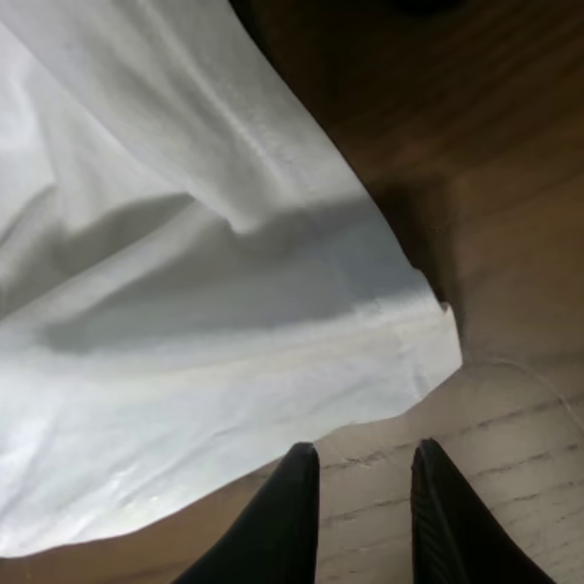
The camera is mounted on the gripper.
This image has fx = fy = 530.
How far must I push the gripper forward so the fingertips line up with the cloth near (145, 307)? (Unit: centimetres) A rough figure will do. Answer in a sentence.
I'd say 6 centimetres.
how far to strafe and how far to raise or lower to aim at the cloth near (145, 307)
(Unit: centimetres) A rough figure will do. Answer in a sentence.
Shift 6 centimetres left and 0 centimetres up.
